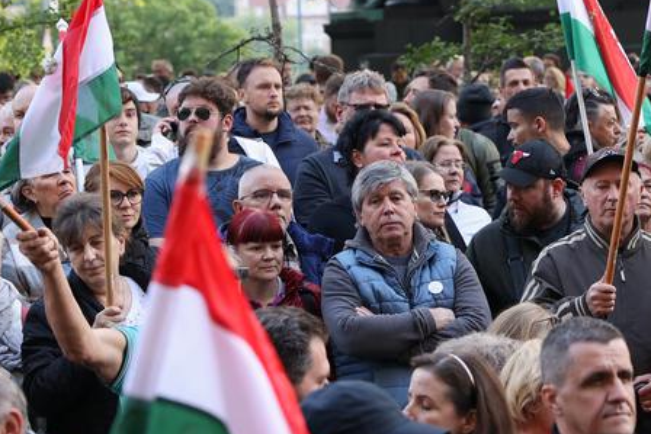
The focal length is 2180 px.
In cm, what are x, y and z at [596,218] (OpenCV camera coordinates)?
(108, 1, 861)

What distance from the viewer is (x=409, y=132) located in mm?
10619

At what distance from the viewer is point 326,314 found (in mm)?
8344

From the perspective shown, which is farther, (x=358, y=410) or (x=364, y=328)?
(x=364, y=328)

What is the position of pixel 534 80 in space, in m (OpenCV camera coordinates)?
(1.40, -0.92, 14.54)

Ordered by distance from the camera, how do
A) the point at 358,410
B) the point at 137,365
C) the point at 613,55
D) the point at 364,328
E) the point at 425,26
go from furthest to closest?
1. the point at 425,26
2. the point at 613,55
3. the point at 364,328
4. the point at 358,410
5. the point at 137,365

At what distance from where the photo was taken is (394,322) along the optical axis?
27.0 ft

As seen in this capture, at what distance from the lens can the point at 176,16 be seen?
67.1 metres

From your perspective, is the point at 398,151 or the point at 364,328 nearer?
the point at 364,328

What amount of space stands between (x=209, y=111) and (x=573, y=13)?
181 cm

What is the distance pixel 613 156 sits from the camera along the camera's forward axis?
8.63 metres

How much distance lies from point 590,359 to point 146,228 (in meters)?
4.27

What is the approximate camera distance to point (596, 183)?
341 inches

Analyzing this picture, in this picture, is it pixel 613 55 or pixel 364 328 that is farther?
pixel 613 55

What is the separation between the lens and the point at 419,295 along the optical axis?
8.49 metres

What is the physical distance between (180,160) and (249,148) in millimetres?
361

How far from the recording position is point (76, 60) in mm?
8378

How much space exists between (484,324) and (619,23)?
13238 mm

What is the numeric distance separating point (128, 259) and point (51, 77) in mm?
771

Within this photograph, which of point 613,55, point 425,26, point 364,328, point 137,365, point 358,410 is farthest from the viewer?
point 425,26

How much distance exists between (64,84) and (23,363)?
125 cm

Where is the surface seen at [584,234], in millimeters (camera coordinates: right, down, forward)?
(1030, 70, 8614)

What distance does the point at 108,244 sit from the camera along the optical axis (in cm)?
754
